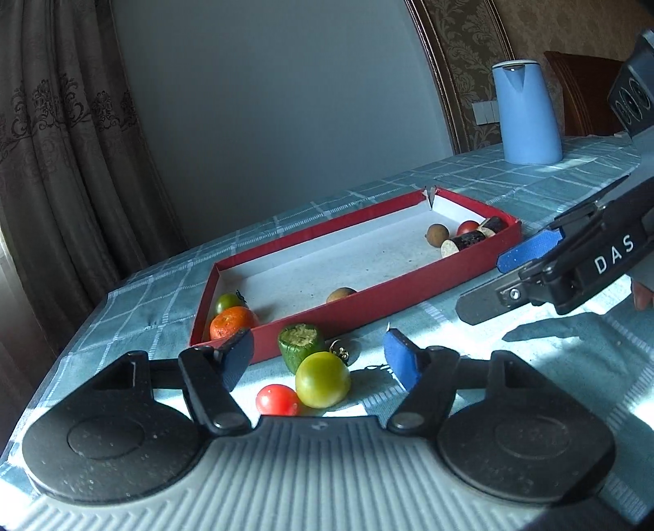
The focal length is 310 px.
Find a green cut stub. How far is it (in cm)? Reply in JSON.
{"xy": [301, 341], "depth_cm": 20.5}
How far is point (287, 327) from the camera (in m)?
0.22
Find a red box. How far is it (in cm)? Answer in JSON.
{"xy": [380, 302], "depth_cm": 23.1}
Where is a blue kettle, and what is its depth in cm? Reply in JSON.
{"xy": [525, 112], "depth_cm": 47.2}
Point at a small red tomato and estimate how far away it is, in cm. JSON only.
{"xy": [277, 400], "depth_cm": 16.6}
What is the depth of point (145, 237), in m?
1.08
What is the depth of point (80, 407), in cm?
5.2
